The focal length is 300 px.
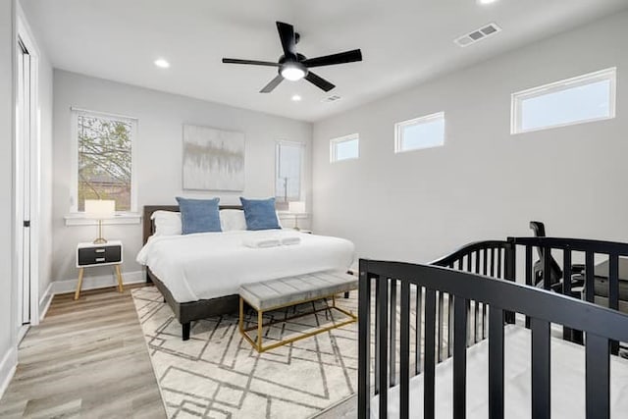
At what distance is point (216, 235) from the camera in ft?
12.2

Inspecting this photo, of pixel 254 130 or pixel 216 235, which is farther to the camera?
pixel 254 130

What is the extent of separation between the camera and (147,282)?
4.18m

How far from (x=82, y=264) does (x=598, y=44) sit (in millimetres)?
5523

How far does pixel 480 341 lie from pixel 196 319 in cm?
210

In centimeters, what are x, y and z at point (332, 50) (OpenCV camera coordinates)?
(19, -166, 312)

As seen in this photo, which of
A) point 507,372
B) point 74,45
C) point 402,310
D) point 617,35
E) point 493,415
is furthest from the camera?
point 74,45

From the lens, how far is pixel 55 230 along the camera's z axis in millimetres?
3707

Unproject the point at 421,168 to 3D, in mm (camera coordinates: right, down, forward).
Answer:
(1416, -543, 3930)

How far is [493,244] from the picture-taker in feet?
5.23

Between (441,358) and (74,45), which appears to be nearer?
(441,358)

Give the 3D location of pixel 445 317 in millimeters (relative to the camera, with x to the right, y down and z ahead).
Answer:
(1304, 1067, 2947)

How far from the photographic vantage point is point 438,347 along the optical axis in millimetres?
1261

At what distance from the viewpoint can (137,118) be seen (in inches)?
164

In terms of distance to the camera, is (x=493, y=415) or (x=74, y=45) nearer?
(x=493, y=415)

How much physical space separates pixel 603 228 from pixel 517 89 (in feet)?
4.91

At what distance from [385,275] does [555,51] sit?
314cm

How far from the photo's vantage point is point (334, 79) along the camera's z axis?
150 inches

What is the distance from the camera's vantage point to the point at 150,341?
2.47m

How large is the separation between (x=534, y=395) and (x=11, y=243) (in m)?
2.83

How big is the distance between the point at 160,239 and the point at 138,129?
179 centimetres

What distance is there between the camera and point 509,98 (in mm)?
3066

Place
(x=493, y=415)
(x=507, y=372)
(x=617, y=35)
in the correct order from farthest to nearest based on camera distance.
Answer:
(x=617, y=35) > (x=507, y=372) > (x=493, y=415)
